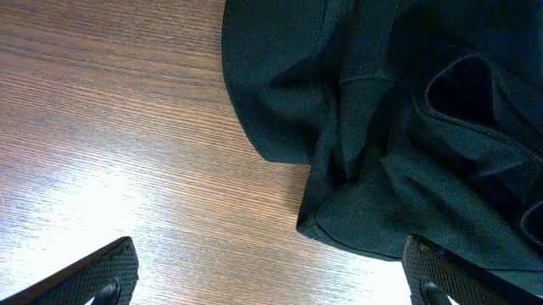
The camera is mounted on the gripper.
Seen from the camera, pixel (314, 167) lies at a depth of 17 cm.
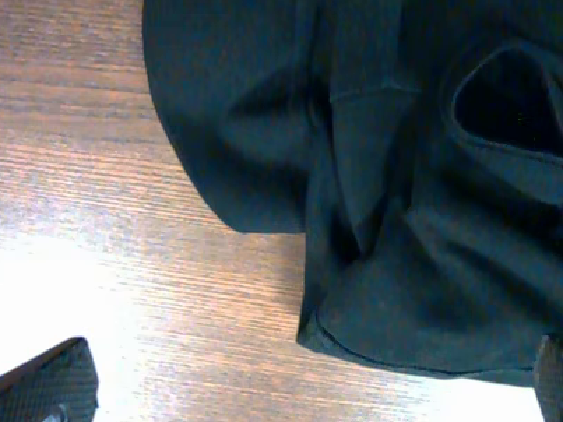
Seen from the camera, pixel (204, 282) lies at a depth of 21 cm.
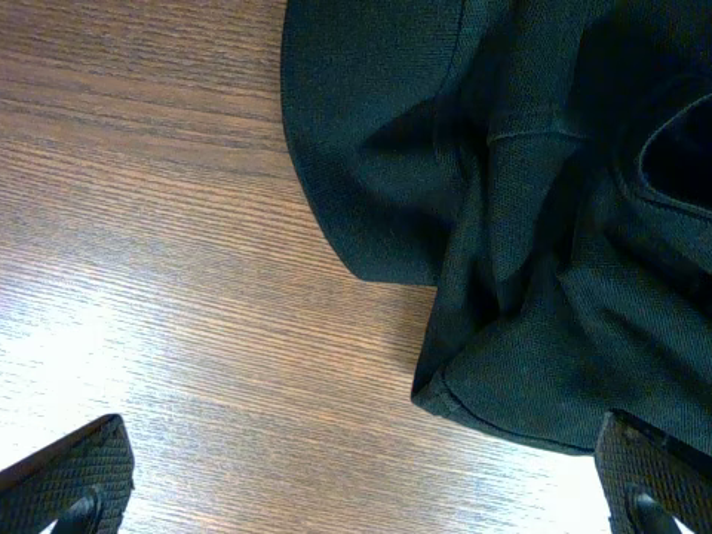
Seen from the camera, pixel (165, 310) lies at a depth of 21 cm.
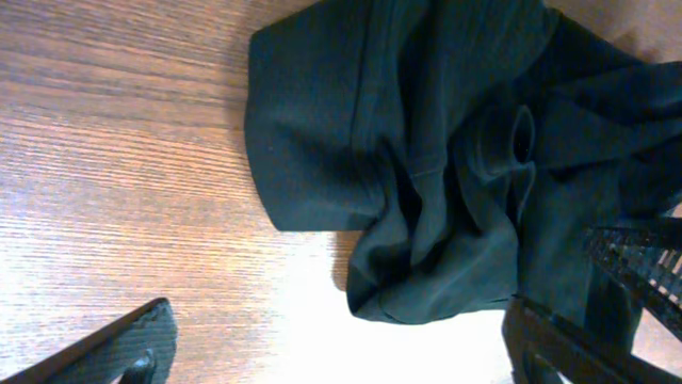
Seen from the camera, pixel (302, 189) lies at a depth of 18 cm.
